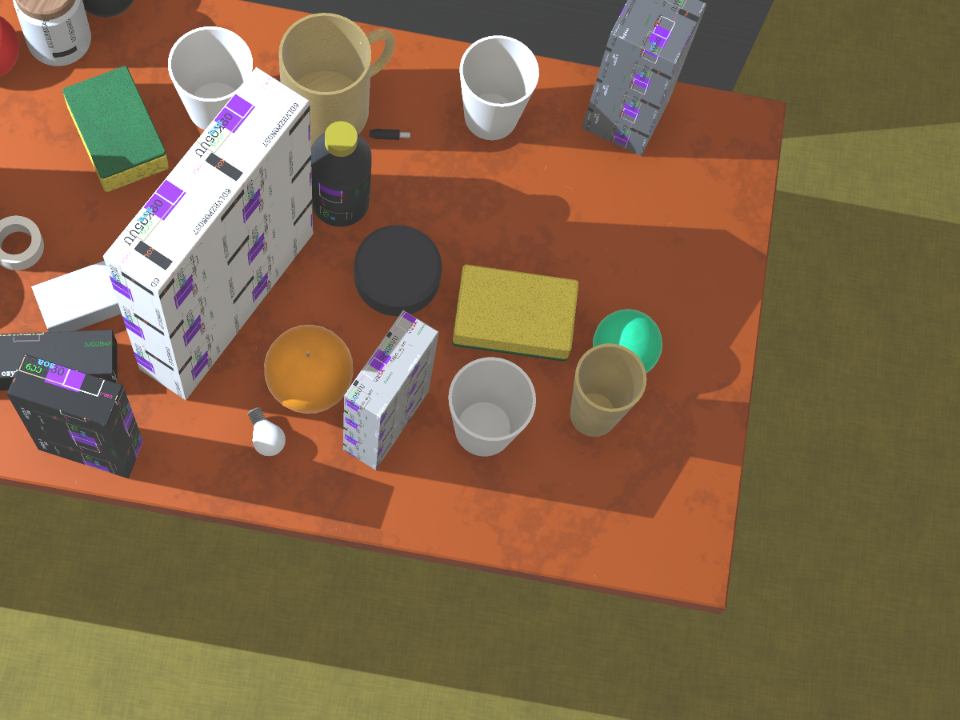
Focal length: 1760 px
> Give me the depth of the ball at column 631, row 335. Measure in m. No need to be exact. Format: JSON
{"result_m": 1.7}
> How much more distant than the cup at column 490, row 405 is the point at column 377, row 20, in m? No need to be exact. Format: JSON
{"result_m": 0.6}
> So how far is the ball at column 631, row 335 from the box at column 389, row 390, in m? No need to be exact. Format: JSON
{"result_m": 0.3}
